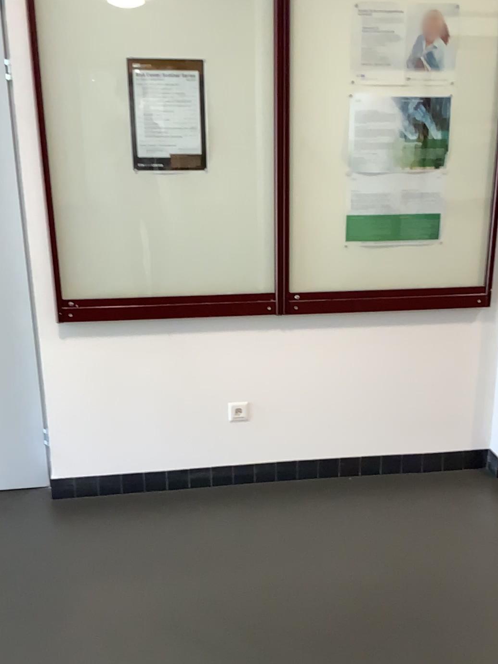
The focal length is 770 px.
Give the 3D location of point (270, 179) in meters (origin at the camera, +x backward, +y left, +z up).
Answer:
(-3.08, -0.09, 0.61)

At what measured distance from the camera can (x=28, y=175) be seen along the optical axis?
119 inches

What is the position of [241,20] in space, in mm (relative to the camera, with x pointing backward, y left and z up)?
(-2915, 27, 1166)

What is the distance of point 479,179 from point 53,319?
72.7 inches

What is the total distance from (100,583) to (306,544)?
786 millimetres

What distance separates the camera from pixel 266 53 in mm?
2948

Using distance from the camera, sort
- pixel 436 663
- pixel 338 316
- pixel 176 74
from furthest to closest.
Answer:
1. pixel 338 316
2. pixel 176 74
3. pixel 436 663

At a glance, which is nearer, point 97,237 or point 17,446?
point 97,237

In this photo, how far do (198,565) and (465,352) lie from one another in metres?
1.51

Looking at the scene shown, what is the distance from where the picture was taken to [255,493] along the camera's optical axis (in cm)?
337

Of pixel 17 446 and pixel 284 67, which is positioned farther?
pixel 17 446

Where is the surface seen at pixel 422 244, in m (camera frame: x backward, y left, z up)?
(-3.22, -0.73, 0.37)

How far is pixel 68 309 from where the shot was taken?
3131mm

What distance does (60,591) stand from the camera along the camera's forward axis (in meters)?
2.66

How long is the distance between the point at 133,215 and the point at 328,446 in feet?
4.37

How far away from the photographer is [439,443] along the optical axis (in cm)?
350

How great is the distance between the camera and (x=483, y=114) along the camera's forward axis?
3110 millimetres

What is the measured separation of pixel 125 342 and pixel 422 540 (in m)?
1.44

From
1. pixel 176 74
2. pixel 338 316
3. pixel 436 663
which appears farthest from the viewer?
pixel 338 316

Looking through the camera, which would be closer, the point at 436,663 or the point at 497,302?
the point at 436,663

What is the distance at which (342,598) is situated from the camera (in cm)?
259

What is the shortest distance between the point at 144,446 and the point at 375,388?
105cm

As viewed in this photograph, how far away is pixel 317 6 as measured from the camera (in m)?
2.93
